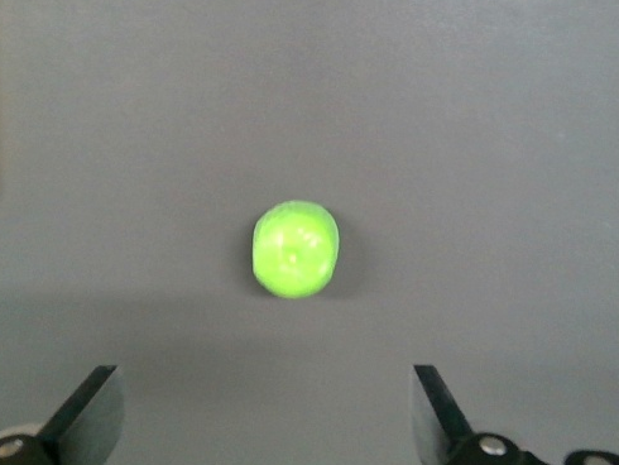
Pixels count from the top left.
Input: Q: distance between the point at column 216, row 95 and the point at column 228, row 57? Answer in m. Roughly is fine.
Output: About 0.03 m, straight-line.
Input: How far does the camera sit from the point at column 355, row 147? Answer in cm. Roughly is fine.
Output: It's roughly 42 cm from the lens.
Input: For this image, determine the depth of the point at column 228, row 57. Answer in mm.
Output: Approximately 403 mm.
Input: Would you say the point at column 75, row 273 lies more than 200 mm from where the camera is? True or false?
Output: True
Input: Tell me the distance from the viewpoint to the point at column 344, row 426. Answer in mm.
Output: I'd say 471 mm.
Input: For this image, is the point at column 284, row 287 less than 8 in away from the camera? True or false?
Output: False
